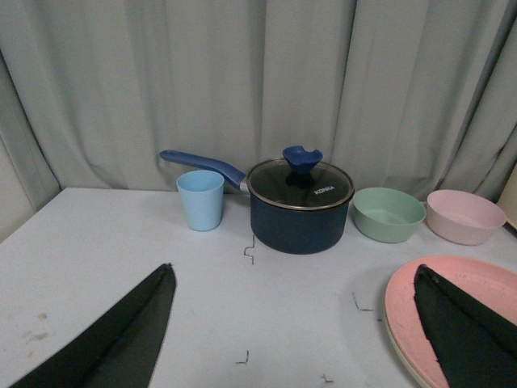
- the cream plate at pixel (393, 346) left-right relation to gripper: Right
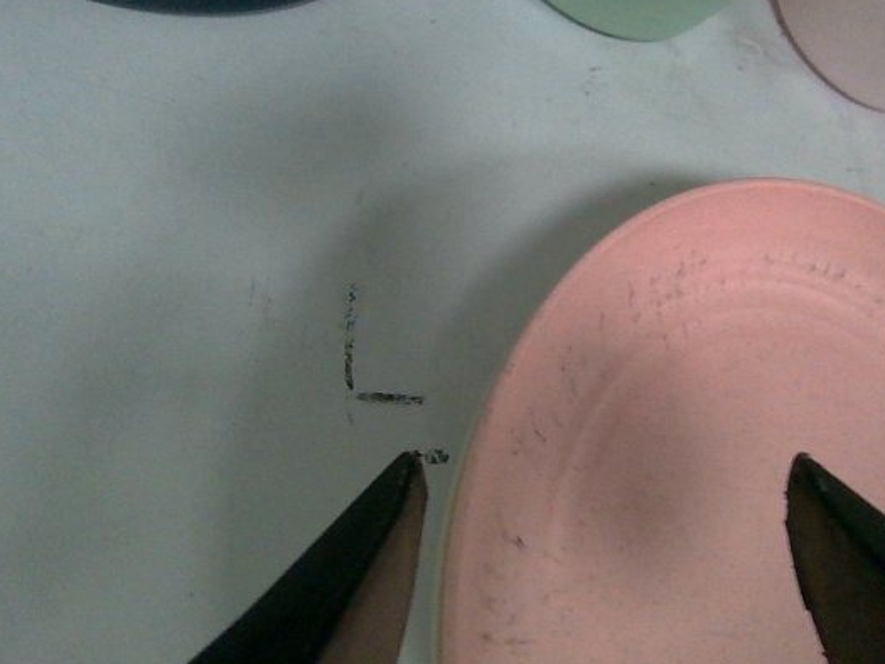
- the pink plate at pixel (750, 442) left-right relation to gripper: Right
